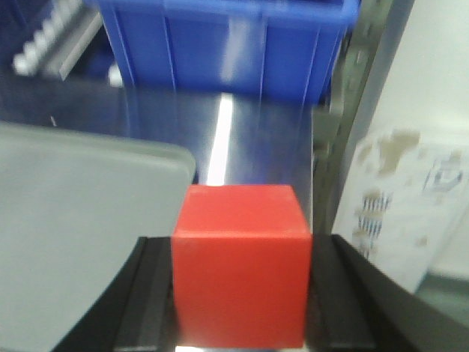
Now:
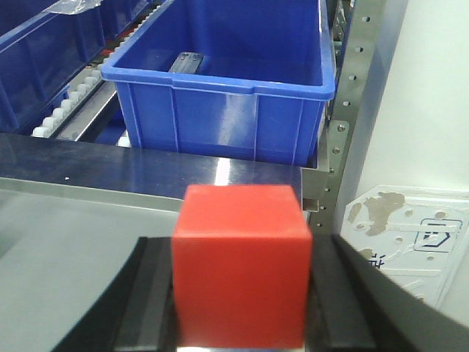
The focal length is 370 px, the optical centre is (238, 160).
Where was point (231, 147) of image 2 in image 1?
[234, 84]
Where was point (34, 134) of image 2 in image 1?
[13, 63]
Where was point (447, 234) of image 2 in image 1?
[459, 176]
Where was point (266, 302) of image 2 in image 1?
moved
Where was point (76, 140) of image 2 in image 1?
[61, 72]
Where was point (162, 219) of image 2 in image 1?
[158, 169]
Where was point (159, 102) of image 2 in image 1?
[151, 32]
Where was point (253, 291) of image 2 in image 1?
moved
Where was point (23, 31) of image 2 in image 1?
out of view
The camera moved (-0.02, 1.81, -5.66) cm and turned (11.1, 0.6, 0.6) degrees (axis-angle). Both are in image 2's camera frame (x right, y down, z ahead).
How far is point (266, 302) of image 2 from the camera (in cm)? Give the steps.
Same point in image 1: it moved, so can't triangulate
Estimated depth ≈ 8.9 cm
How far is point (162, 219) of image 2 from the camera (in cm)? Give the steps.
Same point in image 1: (158, 169)
Lens distortion: small
Corrected for the turn = (158, 169) rotated by (-11.1, -0.6, -0.6) degrees = (152, 243)
Disparity in y = 243 - 219 = 24 px
Pixels from centre = 243 - 160 = 83 px
Depth = (focal length * move down - pixels from centre * move ahead) / disparity = (370 * 1.81 - 83 * (-5.66)) / 24 = (669.7 - (-469.78)) / 24 = 1139.48 / 24 = 47.5 cm
